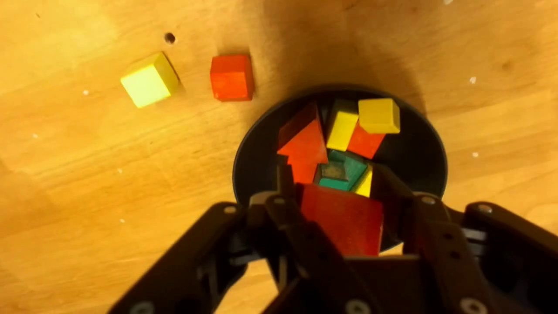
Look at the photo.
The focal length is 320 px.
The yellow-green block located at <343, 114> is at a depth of 0.260 m.
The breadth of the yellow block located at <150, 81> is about 0.042 m.
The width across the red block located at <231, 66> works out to 0.035 m.
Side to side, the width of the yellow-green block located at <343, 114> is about 0.022 m.
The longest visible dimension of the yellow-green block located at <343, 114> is 0.043 m.
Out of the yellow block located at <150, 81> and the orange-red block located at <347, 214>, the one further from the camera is the yellow block.
